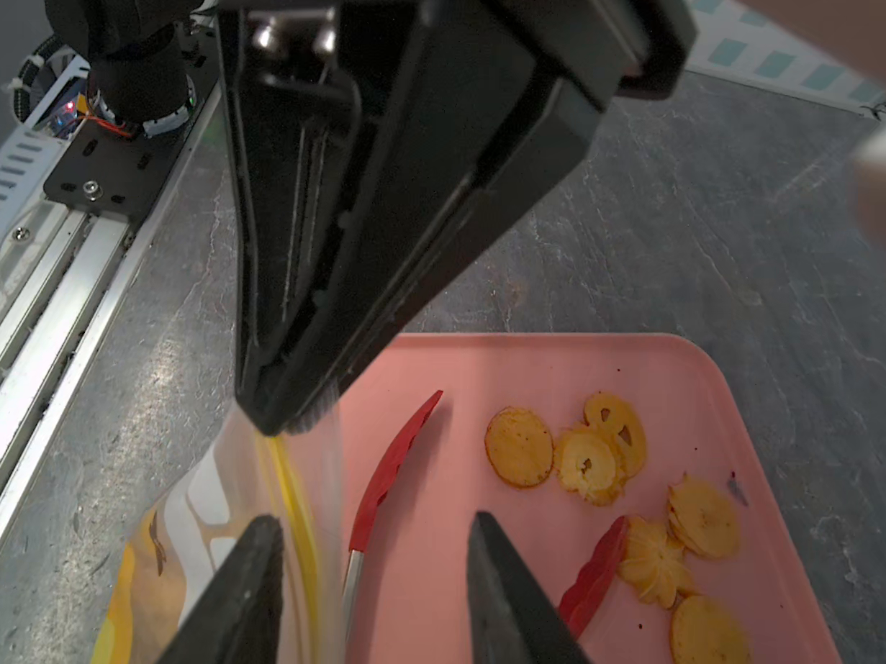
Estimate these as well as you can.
Aiming the tool tip at the tray located at (442,644) without moving forward requires 3.2 cm right and 17.1 cm down.
The gripper's remaining advance to be level with the tray located at (442,644) is 7.7 cm.
